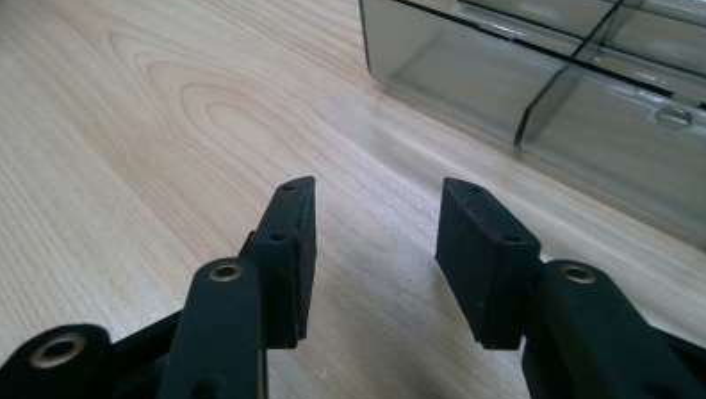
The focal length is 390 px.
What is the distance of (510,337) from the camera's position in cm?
7.4

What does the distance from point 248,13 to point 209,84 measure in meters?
0.058

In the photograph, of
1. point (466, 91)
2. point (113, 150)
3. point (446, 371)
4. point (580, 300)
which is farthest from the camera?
point (113, 150)

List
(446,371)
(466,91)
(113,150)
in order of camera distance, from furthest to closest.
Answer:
(113,150)
(466,91)
(446,371)

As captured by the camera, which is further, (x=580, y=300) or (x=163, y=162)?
(x=163, y=162)

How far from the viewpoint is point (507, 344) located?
0.075 metres

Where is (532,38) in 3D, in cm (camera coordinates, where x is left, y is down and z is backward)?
(-7.5, -6.8, -16.3)

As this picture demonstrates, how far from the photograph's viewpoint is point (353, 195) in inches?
5.17

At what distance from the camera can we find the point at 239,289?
0.063m

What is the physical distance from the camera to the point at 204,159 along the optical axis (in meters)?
0.148

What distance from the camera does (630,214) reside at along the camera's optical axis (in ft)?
0.383

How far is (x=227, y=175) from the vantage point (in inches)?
5.61

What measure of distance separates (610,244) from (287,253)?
0.096m

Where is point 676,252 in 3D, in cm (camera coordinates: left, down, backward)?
(-9.0, 1.5, -10.9)

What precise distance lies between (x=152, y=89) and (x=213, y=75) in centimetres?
2.9

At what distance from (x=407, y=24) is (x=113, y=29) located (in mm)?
186

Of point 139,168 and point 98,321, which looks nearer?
point 98,321

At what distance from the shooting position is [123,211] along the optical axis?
139 millimetres

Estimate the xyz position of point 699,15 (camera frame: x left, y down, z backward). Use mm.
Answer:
(-138, -74, -156)

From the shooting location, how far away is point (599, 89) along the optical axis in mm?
93

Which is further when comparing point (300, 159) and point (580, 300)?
point (300, 159)

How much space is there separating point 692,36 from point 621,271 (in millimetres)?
109

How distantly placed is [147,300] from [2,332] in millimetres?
46
